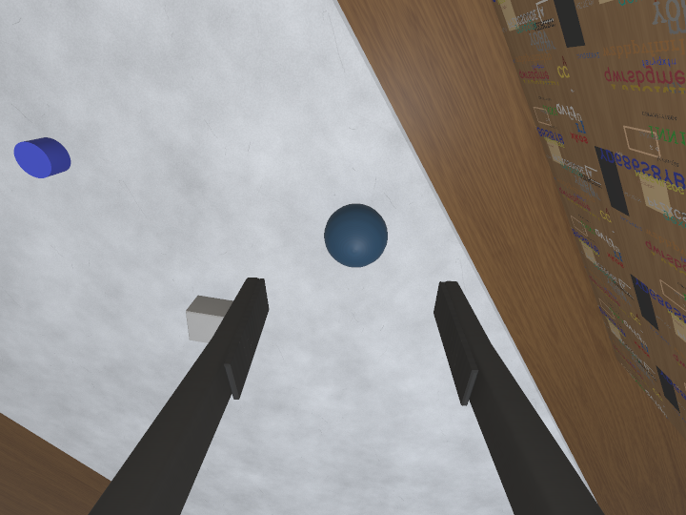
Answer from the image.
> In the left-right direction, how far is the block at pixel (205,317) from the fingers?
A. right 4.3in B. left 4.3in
B. left 4.3in
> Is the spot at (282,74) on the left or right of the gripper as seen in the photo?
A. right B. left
B. left
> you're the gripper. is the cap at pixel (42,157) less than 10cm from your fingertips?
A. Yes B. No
B. No
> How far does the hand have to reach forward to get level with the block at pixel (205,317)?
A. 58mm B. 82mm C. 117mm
B. 82mm
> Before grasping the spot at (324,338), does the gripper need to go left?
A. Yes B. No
A. Yes
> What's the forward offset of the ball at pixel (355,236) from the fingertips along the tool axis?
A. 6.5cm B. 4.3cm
A. 6.5cm
